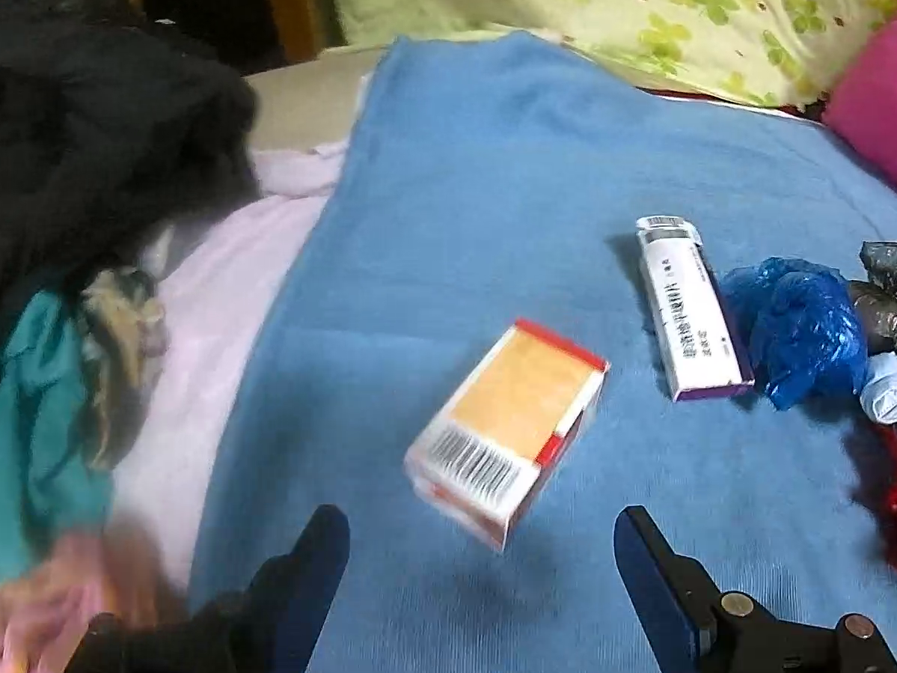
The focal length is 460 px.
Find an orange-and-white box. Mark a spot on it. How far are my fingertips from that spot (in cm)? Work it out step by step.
Where the fingertips would meet: at (478, 514), depth ≈ 13.1 cm
Orange-and-white box: at (510, 420), depth ≈ 17.9 cm
Ahead = object depth − fingertip depth = 17.9 − 13.1 = 4.8 cm
Right of the fingertips ≈ 1.2 cm
Down from the fingertips ≈ -2.5 cm
Total distance = √(ahead² + right² + down²) = √(4.8² + 1.2² + (-2.5)²) = 5.5 cm
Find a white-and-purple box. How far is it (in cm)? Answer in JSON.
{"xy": [693, 315], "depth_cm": 23.1}
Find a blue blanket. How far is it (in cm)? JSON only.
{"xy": [480, 180], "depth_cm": 36.2}
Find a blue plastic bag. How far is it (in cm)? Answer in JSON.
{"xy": [802, 330], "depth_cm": 18.8}
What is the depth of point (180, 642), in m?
0.061
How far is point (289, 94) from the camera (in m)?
0.481
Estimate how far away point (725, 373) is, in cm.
21.4
